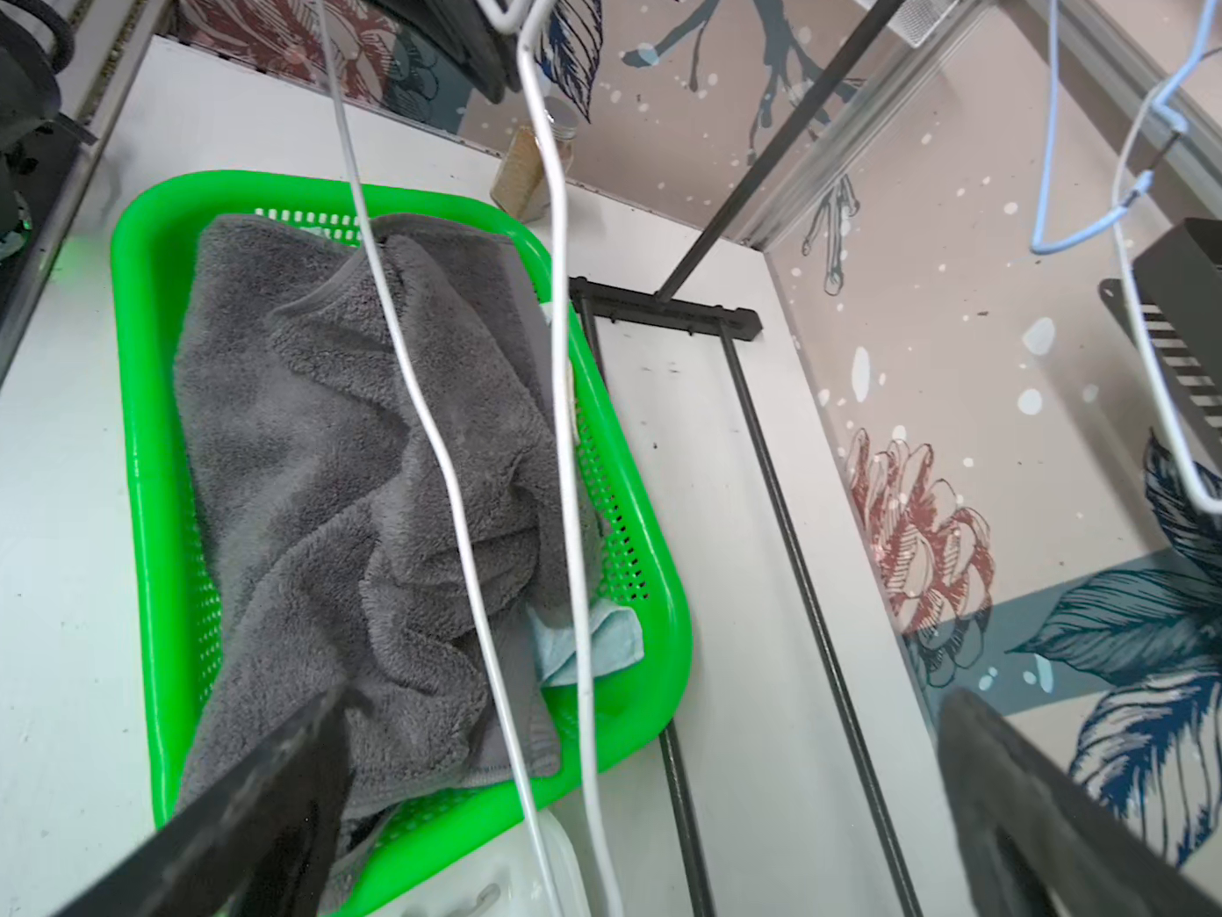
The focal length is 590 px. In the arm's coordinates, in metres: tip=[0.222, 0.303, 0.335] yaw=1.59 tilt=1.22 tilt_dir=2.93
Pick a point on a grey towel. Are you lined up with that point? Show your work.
Grey towel: at (325, 509)
Where the gripper would land, going straight down: (366, 831)
Error right in the image ≈ -0.056 m
Error up in the image ≈ 0.122 m
Image right, in the arm's axes = (cos(yaw), sin(yaw)) = (cos(1.59), sin(1.59)) = (-0.019, 1.000)
Image up, in the arm's axes = (-sin(yaw), cos(yaw)) = (-1.000, -0.019)
Move = error right × image right + error up × image up = -0.056 × (-0.019, 1.000) + 0.122 × (-1.000, -0.019) = (-0.121, -0.058) m
Target = tip + move = (0.222, 0.303) + (-0.121, -0.058) = (0.101, 0.245) m
Distance to move = √((-0.121)² + (-0.058)²) = 0.134 m
Lined up (within 0.02 m)? 0.134 ≥ 0.02, so no
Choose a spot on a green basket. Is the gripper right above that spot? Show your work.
Green basket: at (442, 823)
Where the gripper would land, going straight down: (366, 831)
Error right in the image ≈ 0.032 m
Error up in the image ≈ 0.004 m
Image right, in the arm's axes = (cos(yaw), sin(yaw)) = (cos(1.59), sin(1.59)) = (-0.019, 1.000)
Image up, in the arm's axes = (-sin(yaw), cos(yaw)) = (-1.000, -0.019)
Move = error right × image right + error up × image up = 0.032 × (-0.019, 1.000) + 0.004 × (-1.000, -0.019) = (-0.005, 0.032) m
Target = tip + move = (0.222, 0.303) + (-0.005, 0.032) = (0.217, 0.335) m
Distance to move = √((-0.005)² + 0.032²) = 0.032 m
Lined up (within 0.02 m)? 0.032 ≥ 0.02, so no
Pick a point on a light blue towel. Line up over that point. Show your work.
Light blue towel: at (617, 633)
Where the gripper would land, going straight down: (366, 831)
Error right in the image ≈ 0.131 m
Error up in the image ≈ 0.106 m
Image right, in the arm's axes = (cos(yaw), sin(yaw)) = (cos(1.59), sin(1.59)) = (-0.019, 1.000)
Image up, in the arm's axes = (-sin(yaw), cos(yaw)) = (-1.000, -0.019)
Move = error right × image right + error up × image up = 0.131 × (-0.019, 1.000) + 0.106 × (-1.000, -0.019) = (-0.108, 0.129) m
Target = tip + move = (0.222, 0.303) + (-0.108, 0.129) = (0.114, 0.432) m
Distance to move = √((-0.108)² + 0.129²) = 0.168 m
Lined up to begin with (within 0.02 m)? 0.168 ≥ 0.02, so no
